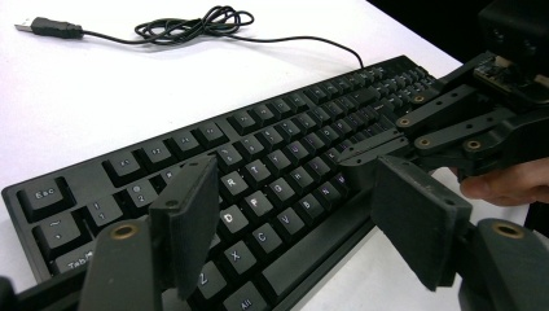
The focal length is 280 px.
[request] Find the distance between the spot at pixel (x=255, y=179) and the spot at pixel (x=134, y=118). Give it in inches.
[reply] 4.1 in
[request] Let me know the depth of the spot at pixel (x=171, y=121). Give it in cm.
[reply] 21.5 cm
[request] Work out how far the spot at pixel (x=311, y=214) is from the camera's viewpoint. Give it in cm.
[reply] 17.4 cm
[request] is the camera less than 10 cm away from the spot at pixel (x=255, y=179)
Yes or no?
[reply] no
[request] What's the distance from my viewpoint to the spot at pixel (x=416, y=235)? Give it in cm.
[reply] 7.7 cm
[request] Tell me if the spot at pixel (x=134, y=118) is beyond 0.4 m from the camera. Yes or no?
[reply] no
